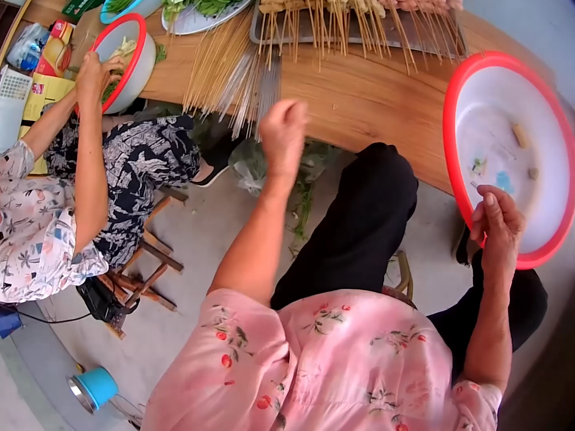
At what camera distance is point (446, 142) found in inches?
11.79

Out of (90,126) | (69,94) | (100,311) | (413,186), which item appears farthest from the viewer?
(100,311)

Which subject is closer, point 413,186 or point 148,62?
point 413,186

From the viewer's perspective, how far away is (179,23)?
0.50 meters

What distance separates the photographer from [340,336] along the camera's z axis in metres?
0.26

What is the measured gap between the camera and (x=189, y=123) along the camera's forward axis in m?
0.48

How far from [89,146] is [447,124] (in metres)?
0.61

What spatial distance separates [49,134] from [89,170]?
13.68 inches

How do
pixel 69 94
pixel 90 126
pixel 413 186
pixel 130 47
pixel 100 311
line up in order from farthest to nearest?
pixel 100 311
pixel 130 47
pixel 69 94
pixel 90 126
pixel 413 186

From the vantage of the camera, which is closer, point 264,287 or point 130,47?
point 264,287

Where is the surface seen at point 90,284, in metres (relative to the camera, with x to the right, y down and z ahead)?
(-0.715, 0.266, 0.670)

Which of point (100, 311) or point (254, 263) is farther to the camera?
point (100, 311)

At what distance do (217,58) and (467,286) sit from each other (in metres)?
0.99

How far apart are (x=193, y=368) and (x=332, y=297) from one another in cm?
20.1

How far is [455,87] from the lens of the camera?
280 millimetres

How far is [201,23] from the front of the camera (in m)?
0.50

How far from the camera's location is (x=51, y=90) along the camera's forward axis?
592mm

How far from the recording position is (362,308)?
0.30 m

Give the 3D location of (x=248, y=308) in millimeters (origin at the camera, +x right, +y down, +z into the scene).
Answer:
(-45, 114, 284)

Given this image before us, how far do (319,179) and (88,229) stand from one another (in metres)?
0.62

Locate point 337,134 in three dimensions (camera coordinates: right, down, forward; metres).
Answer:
(0.100, -0.158, 0.461)

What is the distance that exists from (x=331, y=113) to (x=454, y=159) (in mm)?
253

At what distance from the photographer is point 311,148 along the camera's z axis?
2.242 ft
